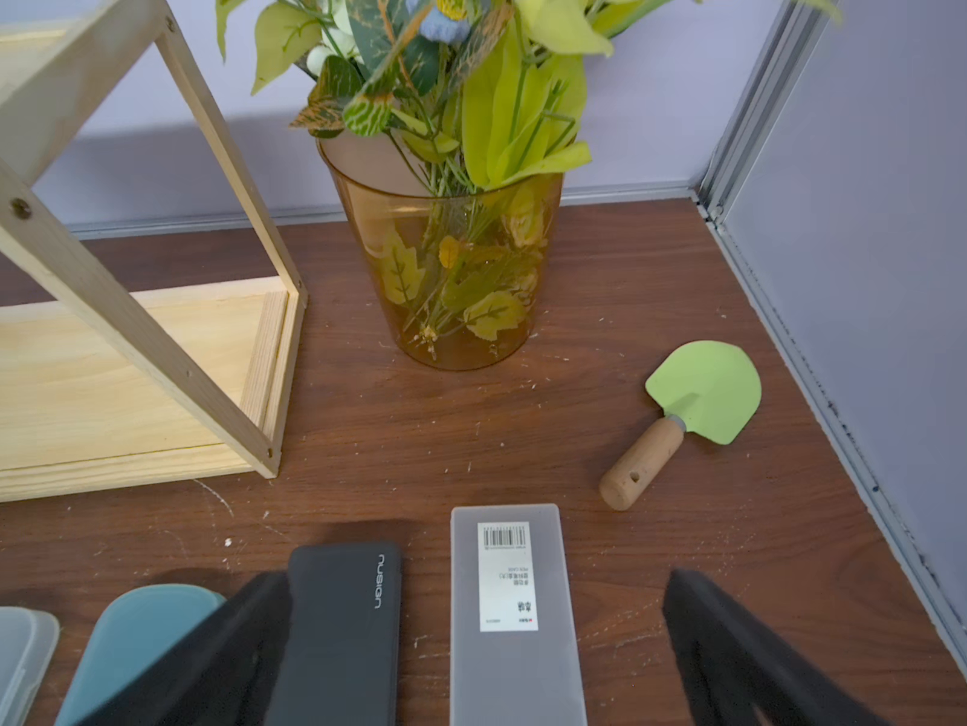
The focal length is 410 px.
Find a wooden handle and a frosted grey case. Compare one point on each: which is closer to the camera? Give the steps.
Wooden handle: pixel (630, 475), depth ≈ 27.6 cm
Frosted grey case: pixel (517, 684), depth ≈ 21.8 cm
Comparison: 21.8 < 27.6
Closer to the camera: frosted grey case
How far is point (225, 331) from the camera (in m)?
0.376
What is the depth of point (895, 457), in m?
0.320
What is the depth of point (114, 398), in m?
0.338
